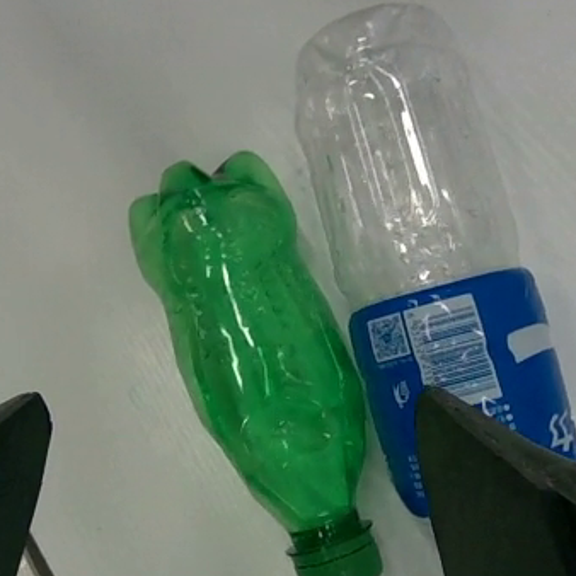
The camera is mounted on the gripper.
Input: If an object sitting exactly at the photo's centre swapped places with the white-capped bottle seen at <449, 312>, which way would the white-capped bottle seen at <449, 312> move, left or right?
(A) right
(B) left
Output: B
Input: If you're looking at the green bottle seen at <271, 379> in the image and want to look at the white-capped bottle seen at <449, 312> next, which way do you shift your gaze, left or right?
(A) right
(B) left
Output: A
